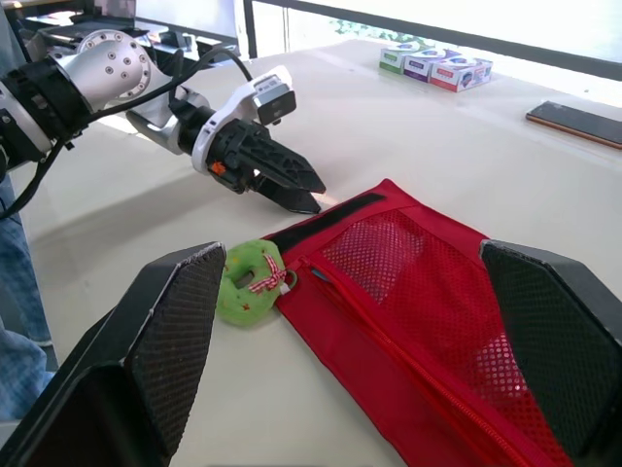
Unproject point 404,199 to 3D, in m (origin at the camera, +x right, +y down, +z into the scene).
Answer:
(0.092, -0.035, 0.382)

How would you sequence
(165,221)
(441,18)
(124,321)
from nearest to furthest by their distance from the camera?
(124,321) → (165,221) → (441,18)

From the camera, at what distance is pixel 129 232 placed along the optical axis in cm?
37.0

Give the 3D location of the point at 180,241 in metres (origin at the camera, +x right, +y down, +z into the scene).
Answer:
(-0.125, 0.007, 0.355)

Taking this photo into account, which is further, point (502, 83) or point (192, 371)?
point (502, 83)

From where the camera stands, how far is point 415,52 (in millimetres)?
699

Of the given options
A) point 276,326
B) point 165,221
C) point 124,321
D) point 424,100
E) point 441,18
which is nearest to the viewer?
point 124,321

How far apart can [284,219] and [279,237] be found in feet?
0.100

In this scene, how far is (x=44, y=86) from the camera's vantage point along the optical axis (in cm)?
30.4

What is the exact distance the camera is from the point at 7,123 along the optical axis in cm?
29.9

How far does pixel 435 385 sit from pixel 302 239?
166 mm

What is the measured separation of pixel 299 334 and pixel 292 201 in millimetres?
148

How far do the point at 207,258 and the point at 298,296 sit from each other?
211 millimetres

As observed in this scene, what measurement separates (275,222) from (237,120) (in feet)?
0.333

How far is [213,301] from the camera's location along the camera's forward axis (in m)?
0.093

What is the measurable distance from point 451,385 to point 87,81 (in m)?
0.367

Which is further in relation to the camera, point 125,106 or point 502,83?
point 502,83

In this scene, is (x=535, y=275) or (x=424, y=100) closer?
(x=535, y=275)

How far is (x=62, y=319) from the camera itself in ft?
0.969

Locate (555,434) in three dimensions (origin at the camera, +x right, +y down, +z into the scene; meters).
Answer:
(0.046, 0.038, 0.071)

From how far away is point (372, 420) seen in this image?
22.5 cm

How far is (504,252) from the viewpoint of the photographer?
0.294 feet

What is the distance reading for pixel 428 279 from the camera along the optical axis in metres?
0.297
